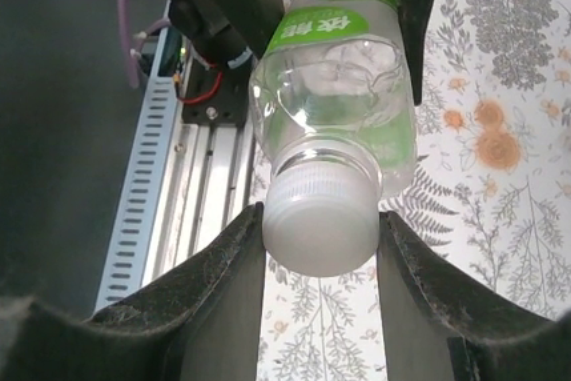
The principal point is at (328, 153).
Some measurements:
Input: Give the 3D coordinates of the bottle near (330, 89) relative to the camera origin, in inches, with the axis convention x right, y up, z backward.
Output: (0.0, 0.8, -6.7)
